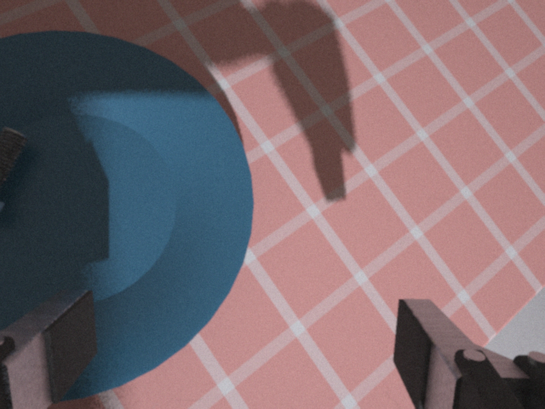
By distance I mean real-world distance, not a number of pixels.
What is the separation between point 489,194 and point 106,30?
0.217 metres

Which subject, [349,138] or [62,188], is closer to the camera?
[62,188]

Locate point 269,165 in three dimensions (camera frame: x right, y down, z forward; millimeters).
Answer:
(-1, -19, 194)

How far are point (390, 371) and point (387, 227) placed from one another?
0.068 m

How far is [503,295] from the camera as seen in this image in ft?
0.668

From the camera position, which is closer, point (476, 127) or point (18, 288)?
point (18, 288)

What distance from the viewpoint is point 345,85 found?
8.43 inches

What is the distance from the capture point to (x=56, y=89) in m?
0.173

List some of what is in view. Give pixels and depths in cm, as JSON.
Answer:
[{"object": "plate", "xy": [118, 196], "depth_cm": 17.3}]

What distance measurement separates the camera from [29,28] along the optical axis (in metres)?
0.186

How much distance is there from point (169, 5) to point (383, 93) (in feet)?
0.402

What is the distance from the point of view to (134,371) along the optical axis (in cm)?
14.6

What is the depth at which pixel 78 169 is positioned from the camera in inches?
6.77

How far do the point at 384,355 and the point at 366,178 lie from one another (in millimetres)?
86

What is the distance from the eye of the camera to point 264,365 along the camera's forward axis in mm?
172

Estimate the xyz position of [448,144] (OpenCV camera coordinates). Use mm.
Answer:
(97, -33, 219)

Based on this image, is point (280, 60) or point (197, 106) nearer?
point (197, 106)

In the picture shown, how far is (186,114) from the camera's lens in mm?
178
